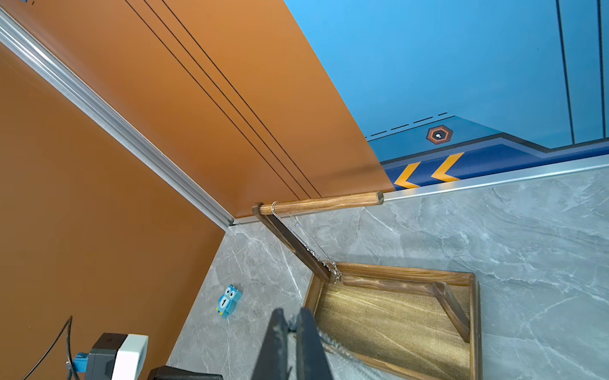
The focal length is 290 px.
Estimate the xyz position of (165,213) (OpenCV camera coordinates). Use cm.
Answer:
(-43.7, 6.5, 88.6)

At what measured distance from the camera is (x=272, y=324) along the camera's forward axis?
11.4cm

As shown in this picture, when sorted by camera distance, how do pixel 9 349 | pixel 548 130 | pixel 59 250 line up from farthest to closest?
pixel 59 250 → pixel 9 349 → pixel 548 130

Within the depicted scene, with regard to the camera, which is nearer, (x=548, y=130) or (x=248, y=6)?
(x=248, y=6)

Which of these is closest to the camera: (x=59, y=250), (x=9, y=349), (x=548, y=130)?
(x=548, y=130)

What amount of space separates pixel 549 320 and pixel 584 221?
15.7 cm

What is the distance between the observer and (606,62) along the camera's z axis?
1.340 feet

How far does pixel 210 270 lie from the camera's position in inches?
36.38

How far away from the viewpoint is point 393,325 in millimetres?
523

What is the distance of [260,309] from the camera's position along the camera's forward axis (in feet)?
2.346

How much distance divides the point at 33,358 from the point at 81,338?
8.6 centimetres

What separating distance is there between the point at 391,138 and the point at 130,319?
2.594 feet

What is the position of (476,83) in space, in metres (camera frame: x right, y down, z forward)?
(0.283, -0.167, 0.472)

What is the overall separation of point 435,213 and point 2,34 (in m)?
1.046

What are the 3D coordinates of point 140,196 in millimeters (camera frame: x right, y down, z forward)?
(-486, 14, 830)

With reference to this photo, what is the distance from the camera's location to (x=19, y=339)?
1.979 feet

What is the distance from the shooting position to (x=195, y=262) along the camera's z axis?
3.094 ft

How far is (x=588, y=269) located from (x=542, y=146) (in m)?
0.209

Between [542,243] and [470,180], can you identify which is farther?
[470,180]

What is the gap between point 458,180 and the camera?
2.035 ft

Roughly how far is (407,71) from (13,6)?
0.863 metres

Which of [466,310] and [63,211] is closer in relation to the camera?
[466,310]

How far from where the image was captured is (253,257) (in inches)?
33.22
